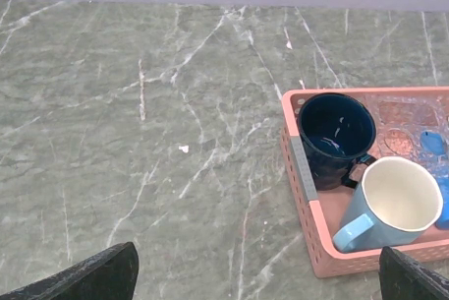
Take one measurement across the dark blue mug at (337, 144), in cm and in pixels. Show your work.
Real span ≈ 10.7 cm
Edge pixels: (334, 93), (340, 185)
Span in the image = √((340 − 334)² + (185 − 93)²) = 92 px
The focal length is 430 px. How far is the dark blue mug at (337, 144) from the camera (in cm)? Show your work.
Depth = focal length × real span ÷ span in the image = 430 × 10.7 ÷ 92 = 50.0 cm
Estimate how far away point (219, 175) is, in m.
0.512
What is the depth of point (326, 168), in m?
0.470
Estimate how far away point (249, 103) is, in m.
0.575
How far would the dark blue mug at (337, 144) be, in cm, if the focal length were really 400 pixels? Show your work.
Depth = focal length × real span ÷ span in the image = 400 × 10.7 ÷ 92 = 46.5 cm
